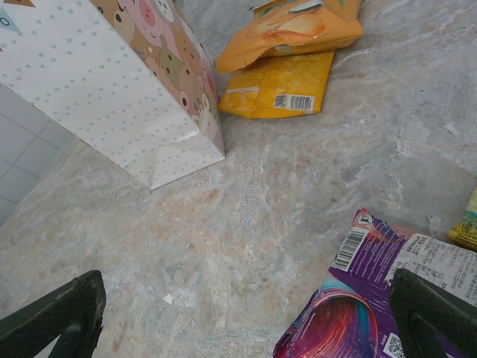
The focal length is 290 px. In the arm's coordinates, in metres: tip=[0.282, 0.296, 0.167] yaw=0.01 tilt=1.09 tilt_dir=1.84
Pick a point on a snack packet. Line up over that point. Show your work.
Snack packet: at (277, 87)
Spot straight below the gripper: (332, 326)
Offset right in the image ≈ -0.023 m
Offset up in the image ≈ 0.251 m
Image right, in the arm's axes = (cos(yaw), sin(yaw)) = (cos(0.01), sin(0.01)) = (1.000, 0.010)
Image up, in the arm's axes = (-sin(yaw), cos(yaw)) = (-0.010, 1.000)
Move = offset right · image right + offset up · image up = -0.023 · (1.000, 0.010) + 0.251 · (-0.010, 1.000) = (-0.026, 0.251) m
New position = tip + move = (0.282, 0.296) + (-0.026, 0.251) = (0.256, 0.547) m
Length of the move = √((-0.026)² + 0.251²) = 0.252 m
Lined up before the move (within 0.02 m)? 0.252 ≥ 0.02, so no
